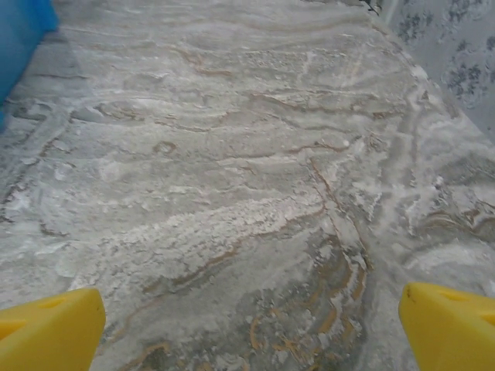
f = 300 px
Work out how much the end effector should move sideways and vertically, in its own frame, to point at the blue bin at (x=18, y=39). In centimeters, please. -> The in-plane displacement from the gripper axis to the blue bin at (x=18, y=39) amounts to 18.0 centimeters to the left and 7.6 centimeters up.
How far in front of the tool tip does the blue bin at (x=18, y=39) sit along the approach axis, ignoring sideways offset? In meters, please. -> Along the gripper's pointing direction, the blue bin at (x=18, y=39) lies ahead of the fingertips by 0.192 meters.
